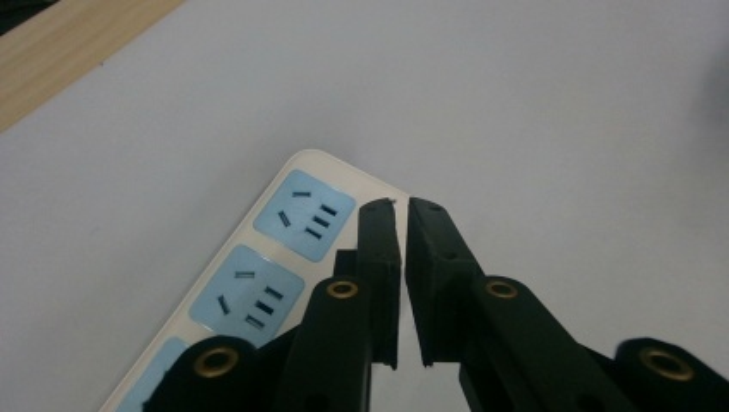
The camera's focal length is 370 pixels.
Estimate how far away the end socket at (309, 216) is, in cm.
16.5
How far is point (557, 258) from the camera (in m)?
0.193
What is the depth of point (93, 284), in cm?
17.3
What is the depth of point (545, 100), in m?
0.239
